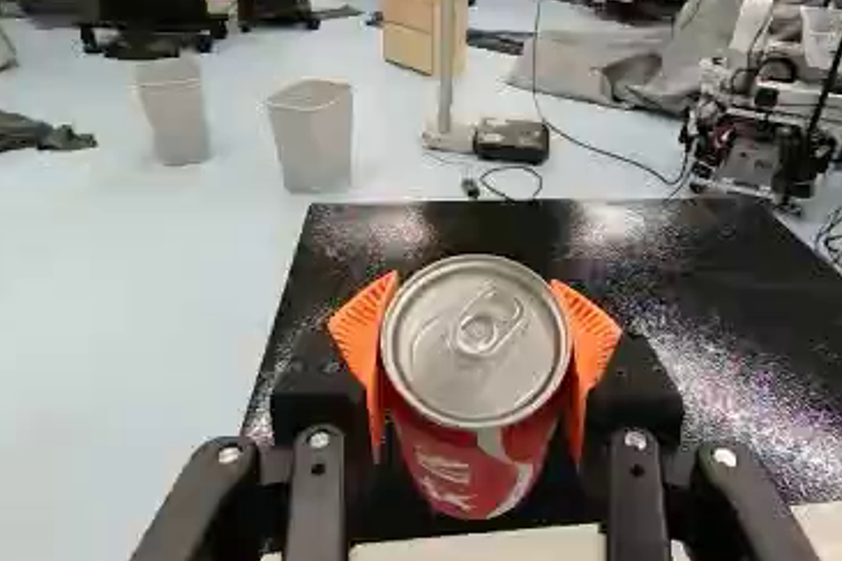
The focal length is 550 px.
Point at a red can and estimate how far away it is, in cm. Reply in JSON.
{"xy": [476, 342], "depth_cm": 17.6}
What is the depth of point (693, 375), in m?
0.37
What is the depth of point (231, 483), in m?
0.12
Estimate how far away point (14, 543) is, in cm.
98.7
